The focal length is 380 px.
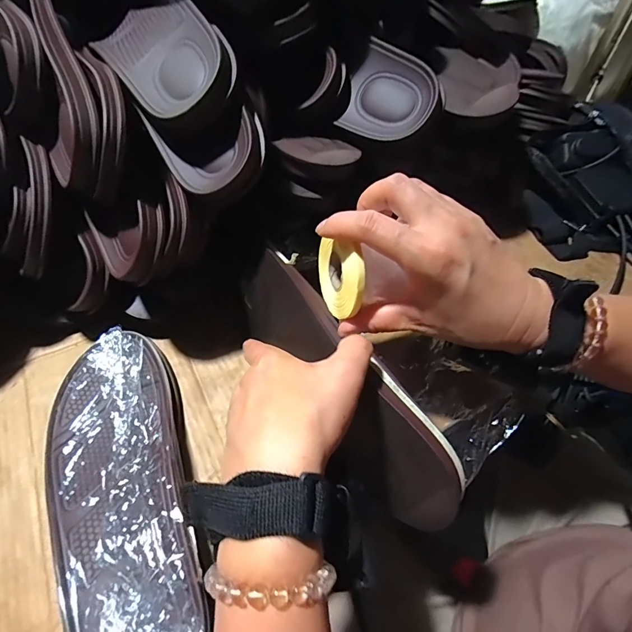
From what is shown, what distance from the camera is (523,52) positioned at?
60.7 centimetres

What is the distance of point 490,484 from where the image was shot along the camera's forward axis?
43.7 cm

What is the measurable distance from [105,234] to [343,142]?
23.1 centimetres

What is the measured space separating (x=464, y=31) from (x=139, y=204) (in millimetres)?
420

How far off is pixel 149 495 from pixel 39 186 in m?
0.26

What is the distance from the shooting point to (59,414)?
31.6cm

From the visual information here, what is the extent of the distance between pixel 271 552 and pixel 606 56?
0.90m

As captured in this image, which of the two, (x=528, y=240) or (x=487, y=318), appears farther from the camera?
(x=528, y=240)

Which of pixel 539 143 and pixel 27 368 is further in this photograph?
pixel 539 143

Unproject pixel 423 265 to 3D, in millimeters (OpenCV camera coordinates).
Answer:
(61, -29, 214)

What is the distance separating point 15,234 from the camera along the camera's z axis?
315 millimetres

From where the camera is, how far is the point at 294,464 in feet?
0.57

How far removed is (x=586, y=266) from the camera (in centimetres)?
45.5

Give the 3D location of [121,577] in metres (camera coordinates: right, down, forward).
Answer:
(-0.122, 0.163, 0.235)

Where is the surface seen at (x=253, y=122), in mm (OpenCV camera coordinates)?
(-46, -143, 278)

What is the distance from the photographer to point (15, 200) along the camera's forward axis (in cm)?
30.9

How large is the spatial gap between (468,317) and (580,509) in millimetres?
334

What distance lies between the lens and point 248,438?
19.1cm

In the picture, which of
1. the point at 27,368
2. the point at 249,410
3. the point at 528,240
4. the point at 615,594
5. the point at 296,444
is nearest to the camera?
the point at 296,444

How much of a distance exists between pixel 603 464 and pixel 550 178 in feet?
1.13

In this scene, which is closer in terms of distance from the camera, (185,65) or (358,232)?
(358,232)

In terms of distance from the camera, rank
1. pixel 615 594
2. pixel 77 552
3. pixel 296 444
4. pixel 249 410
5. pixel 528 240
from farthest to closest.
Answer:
pixel 528 240 > pixel 615 594 > pixel 77 552 > pixel 249 410 > pixel 296 444

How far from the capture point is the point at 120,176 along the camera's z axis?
27.0cm
